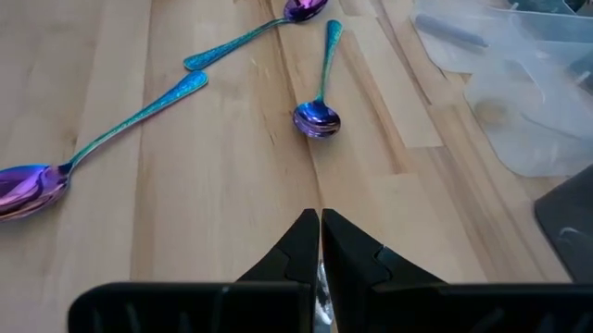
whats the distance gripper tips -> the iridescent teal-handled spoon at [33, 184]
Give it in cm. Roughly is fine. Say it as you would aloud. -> Twenty centimetres.
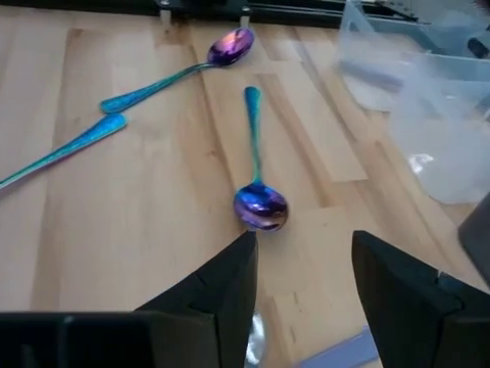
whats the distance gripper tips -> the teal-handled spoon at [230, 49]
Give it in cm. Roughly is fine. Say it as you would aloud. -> Thirty-three centimetres.
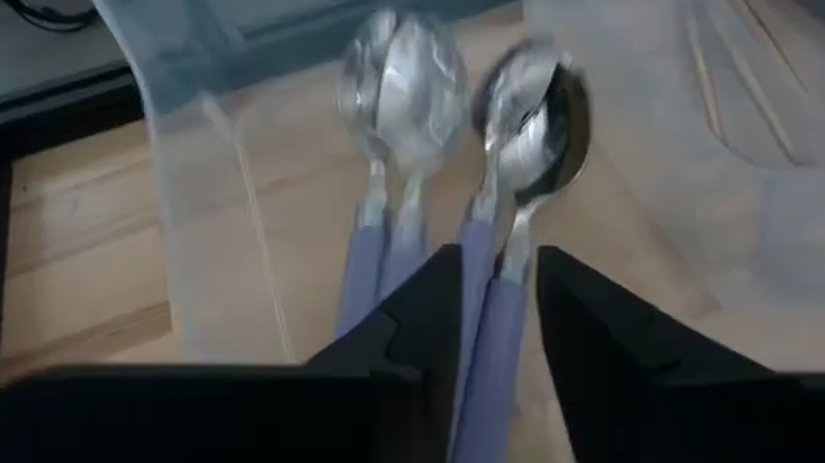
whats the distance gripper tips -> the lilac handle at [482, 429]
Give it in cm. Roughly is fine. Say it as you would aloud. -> Five centimetres.
